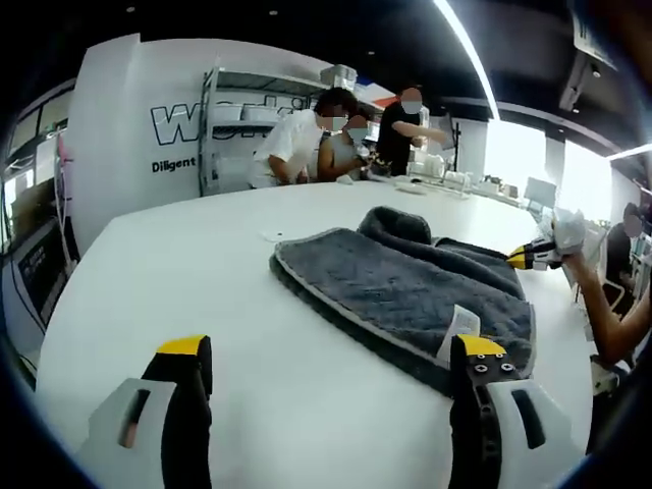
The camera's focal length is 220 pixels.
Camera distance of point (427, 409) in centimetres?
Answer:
11.3 centimeters
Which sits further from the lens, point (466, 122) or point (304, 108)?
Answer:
point (466, 122)
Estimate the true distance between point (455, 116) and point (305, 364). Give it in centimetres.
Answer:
659.2 centimeters
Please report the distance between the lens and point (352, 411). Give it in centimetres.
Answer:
11.8 centimeters
